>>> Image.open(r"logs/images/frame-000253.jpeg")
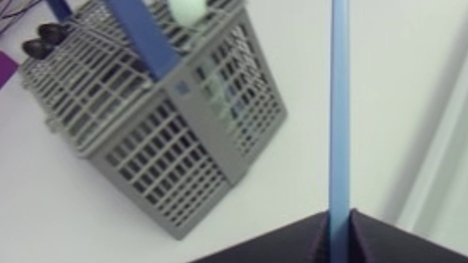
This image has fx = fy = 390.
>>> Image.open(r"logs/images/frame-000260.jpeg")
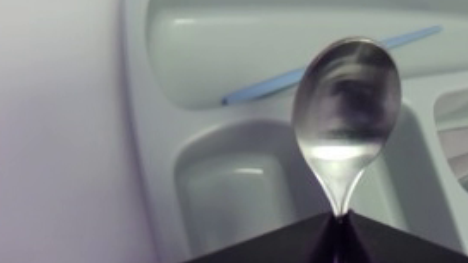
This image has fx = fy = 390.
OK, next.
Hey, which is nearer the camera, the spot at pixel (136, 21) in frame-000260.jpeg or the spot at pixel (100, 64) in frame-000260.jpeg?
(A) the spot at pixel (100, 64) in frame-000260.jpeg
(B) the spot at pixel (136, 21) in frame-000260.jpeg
(B) the spot at pixel (136, 21) in frame-000260.jpeg
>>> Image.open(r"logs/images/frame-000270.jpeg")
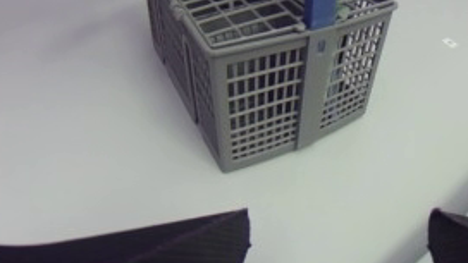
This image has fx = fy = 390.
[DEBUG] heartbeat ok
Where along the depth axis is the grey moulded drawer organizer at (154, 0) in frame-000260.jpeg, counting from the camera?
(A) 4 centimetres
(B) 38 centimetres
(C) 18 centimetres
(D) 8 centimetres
(C) 18 centimetres
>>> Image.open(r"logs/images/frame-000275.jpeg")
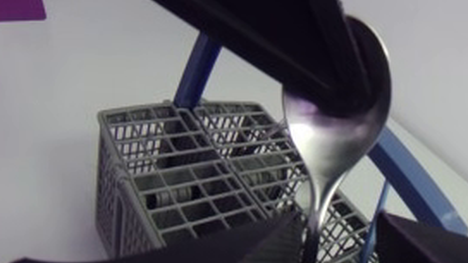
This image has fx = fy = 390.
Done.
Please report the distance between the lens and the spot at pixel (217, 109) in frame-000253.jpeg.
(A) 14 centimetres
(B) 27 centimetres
(B) 27 centimetres
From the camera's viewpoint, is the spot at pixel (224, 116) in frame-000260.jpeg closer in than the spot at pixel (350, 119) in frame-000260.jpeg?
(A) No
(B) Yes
(A) No
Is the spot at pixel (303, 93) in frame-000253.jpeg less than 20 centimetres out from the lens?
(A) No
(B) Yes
(A) No
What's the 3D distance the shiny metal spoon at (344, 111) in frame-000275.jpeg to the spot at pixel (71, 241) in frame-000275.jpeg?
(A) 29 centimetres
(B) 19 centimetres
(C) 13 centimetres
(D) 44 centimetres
(A) 29 centimetres
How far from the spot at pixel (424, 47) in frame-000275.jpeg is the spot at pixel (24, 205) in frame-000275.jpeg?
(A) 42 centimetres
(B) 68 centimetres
(B) 68 centimetres
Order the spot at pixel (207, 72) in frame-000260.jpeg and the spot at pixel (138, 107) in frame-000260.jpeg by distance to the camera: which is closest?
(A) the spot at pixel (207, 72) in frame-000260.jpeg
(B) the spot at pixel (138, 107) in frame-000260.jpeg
(B) the spot at pixel (138, 107) in frame-000260.jpeg
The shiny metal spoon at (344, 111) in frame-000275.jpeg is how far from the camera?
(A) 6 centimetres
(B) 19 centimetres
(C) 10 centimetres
(C) 10 centimetres
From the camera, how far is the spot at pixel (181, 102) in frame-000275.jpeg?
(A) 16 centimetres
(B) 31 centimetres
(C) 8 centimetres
(B) 31 centimetres
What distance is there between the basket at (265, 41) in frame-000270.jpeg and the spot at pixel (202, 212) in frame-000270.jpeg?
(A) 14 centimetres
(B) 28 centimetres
(A) 14 centimetres
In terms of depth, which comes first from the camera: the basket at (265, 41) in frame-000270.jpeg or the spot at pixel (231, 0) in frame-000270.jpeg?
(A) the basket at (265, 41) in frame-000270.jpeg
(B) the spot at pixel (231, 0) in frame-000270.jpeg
(A) the basket at (265, 41) in frame-000270.jpeg
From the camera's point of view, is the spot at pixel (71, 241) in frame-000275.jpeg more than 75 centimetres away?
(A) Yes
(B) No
(B) No
